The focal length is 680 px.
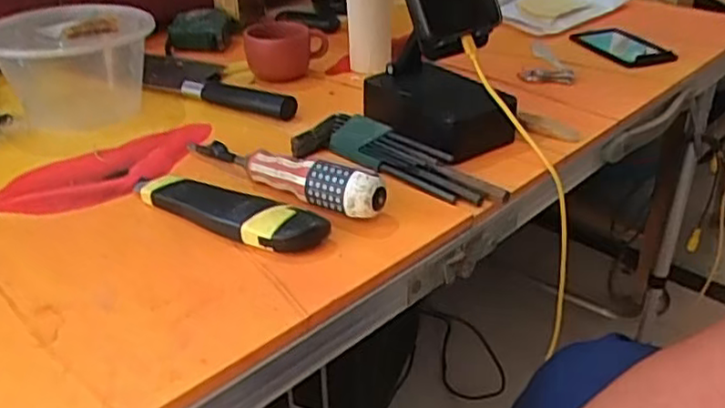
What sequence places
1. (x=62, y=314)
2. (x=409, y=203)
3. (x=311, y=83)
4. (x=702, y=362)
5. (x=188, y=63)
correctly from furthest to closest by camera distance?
(x=188, y=63) → (x=311, y=83) → (x=409, y=203) → (x=62, y=314) → (x=702, y=362)

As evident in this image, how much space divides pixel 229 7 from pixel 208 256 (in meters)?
0.468

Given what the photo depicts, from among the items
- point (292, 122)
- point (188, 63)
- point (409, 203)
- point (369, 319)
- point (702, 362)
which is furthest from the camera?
point (188, 63)

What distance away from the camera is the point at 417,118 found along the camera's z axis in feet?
1.731

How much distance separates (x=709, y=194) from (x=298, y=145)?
64.5 cm

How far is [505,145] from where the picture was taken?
54.3 centimetres

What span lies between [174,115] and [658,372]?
46.1 centimetres

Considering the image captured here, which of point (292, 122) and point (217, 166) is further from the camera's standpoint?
point (292, 122)

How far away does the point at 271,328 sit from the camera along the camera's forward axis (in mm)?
361

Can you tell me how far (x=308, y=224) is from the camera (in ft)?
1.369

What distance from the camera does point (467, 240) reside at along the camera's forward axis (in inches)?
18.33

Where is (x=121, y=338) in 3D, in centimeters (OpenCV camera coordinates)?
(-12.6, 7.0, 35.3)

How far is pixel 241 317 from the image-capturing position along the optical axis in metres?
0.369

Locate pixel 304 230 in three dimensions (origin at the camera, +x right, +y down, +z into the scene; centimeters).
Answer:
(-3.5, 1.6, 41.4)

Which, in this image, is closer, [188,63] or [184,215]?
[184,215]

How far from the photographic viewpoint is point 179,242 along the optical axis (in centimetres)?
43.9

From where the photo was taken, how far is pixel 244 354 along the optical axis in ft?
1.124

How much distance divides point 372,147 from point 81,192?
218mm

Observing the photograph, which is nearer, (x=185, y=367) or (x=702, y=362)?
(x=702, y=362)

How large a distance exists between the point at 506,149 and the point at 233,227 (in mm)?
234

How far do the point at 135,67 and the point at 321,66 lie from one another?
7.68 inches

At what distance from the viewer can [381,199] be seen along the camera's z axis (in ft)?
1.439

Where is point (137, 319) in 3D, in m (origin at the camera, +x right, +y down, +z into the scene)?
(-0.122, 0.062, 0.366)
